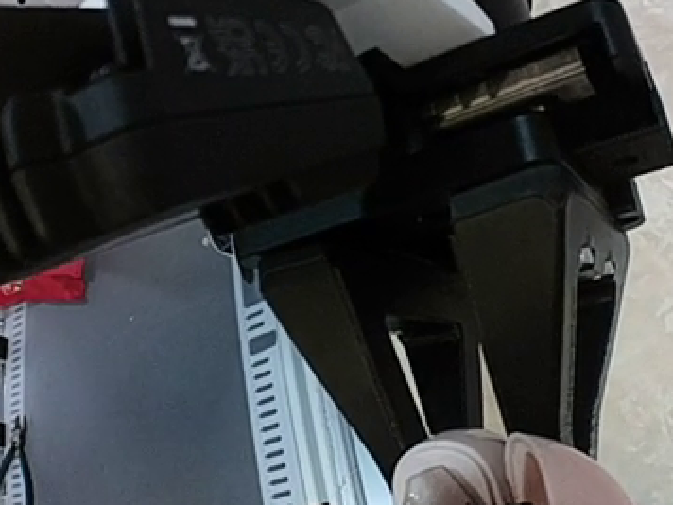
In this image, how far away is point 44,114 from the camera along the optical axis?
0.156 ft

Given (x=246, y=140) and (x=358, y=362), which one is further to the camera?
(x=358, y=362)

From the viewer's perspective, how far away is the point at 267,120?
63mm

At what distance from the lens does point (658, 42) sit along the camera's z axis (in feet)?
1.452

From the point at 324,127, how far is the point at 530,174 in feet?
0.144

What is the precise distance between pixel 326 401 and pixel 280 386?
0.148 ft

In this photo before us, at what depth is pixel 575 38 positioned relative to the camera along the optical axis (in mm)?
103

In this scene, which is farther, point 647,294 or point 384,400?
point 647,294

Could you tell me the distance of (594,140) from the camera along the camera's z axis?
0.368ft

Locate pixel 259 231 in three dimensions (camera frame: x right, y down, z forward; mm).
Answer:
(-15, -4, 130)

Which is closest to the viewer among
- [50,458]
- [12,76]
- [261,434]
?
[12,76]

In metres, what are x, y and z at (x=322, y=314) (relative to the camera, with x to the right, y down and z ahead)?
(-0.003, 0.012, 0.125)

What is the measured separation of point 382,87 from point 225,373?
0.461 metres

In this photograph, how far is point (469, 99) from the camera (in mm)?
113

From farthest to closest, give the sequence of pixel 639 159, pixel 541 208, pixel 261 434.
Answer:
pixel 261 434 → pixel 639 159 → pixel 541 208

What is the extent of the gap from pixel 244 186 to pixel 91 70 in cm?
1.9

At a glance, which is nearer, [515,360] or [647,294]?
[515,360]

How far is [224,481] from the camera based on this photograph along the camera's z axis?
20.04 inches

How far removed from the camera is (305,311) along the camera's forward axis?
126mm

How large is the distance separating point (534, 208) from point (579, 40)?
32 millimetres

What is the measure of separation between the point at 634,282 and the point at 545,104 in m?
0.330

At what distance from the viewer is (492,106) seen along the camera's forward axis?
0.366ft

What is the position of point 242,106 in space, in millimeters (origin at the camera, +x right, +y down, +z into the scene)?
(-9, -14, 60)
